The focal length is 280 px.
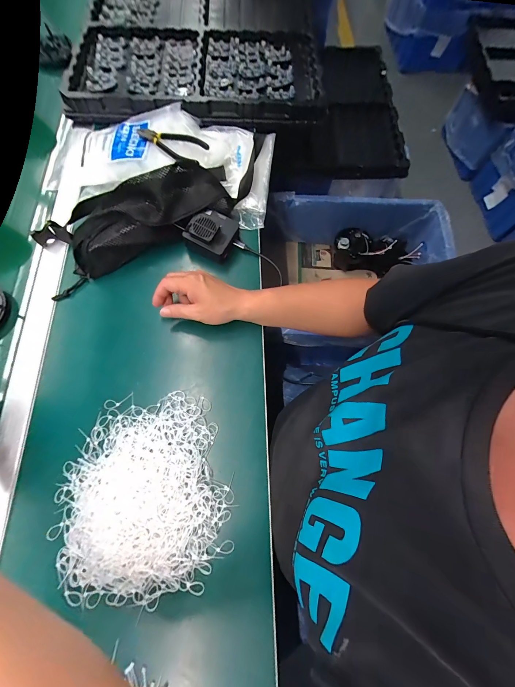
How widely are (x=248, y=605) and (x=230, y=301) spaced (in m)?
0.386

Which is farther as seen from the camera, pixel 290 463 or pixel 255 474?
pixel 255 474

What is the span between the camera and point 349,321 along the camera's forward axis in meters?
0.420

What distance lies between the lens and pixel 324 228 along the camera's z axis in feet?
2.807

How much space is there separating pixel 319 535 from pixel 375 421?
106 mm

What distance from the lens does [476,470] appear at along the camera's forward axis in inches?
6.13

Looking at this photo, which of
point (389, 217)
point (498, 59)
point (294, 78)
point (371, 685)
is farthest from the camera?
point (498, 59)

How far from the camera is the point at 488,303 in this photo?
0.216m

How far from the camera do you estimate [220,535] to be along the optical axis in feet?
1.178

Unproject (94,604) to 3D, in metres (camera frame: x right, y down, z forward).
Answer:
(-0.201, 0.322, 0.340)

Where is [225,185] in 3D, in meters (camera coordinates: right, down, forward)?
(-0.058, -0.288, 0.503)

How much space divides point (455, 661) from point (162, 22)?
111.1cm

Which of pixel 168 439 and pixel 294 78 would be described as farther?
pixel 294 78

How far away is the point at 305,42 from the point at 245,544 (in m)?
0.997

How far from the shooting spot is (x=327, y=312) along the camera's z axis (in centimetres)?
41.5

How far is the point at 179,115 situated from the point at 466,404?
64.4 cm

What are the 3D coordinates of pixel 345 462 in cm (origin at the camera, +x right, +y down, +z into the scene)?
(8.7, 11.8, 27.2)

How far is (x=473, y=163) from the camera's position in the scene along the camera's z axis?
135.9cm

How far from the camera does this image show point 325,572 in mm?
207

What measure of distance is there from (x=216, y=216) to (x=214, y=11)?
2.329ft

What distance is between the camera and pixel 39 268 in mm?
497

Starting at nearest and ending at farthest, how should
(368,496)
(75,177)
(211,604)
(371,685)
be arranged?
(371,685)
(368,496)
(211,604)
(75,177)

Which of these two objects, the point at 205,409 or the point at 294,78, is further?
the point at 294,78
